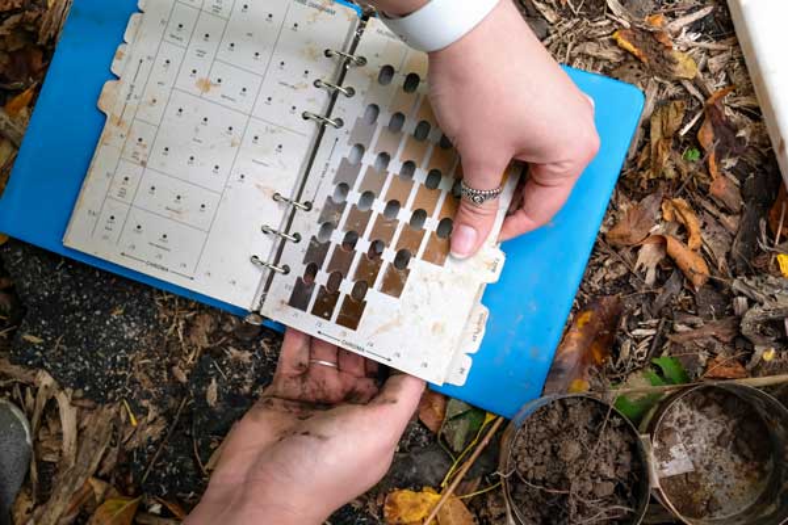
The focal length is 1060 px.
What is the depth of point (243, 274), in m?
0.643
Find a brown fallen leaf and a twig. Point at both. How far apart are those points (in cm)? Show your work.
Brown fallen leaf: at (585, 345), depth ≈ 66.2 cm
Twig: at (166, 439), depth ≈ 67.5 cm
Gap in the image plane ≈ 27.2 cm
Depth gap = 67.5 − 66.2 = 1.3 cm
Total distance = √(gap in the image plane² + depth gap²) = √(27.2² + 1.3²) = 27.2 cm
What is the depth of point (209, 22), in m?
0.648
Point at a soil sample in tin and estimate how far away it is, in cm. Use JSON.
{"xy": [713, 454], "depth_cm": 64.0}
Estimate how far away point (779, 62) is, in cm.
65.2
